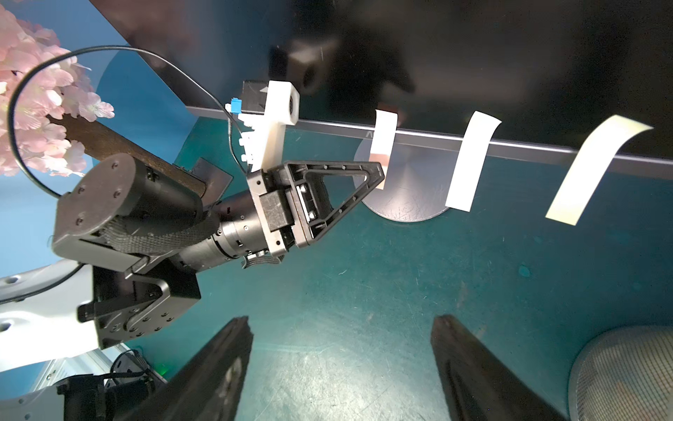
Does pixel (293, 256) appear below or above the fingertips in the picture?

above

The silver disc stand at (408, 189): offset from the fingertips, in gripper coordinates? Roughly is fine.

right: 5 inches; down: 3 inches; forward: 12 inches

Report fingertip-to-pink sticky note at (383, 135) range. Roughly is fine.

7 inches

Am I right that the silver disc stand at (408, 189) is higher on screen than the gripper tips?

yes

